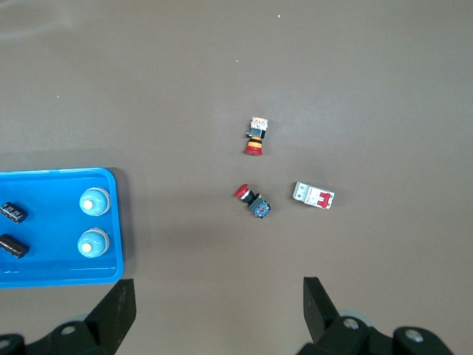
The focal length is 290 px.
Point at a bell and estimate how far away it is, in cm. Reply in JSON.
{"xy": [94, 200], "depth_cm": 61.4}
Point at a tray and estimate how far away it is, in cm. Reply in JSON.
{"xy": [59, 276], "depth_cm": 65.8}
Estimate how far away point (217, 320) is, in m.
0.68
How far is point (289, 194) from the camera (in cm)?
64.4
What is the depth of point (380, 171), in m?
0.63
